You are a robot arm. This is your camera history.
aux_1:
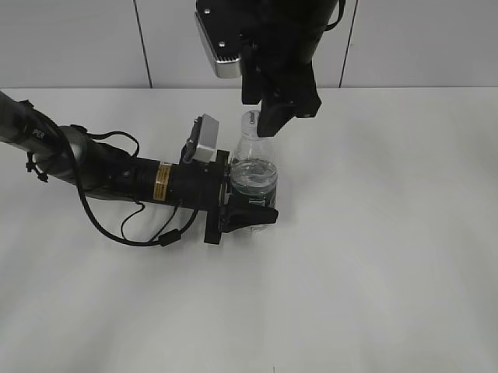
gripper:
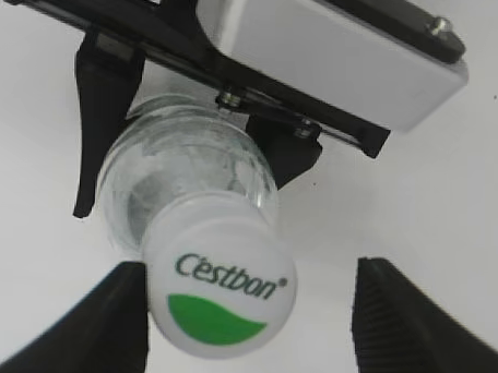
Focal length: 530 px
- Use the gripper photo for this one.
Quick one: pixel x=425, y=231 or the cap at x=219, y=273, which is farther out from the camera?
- Pixel x=425, y=231.
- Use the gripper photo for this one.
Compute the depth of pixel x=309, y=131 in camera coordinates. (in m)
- 0.211 metres.
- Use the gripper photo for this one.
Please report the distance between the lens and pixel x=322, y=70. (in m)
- 0.128 metres.
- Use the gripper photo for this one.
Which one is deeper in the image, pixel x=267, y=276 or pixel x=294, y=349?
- Pixel x=294, y=349.
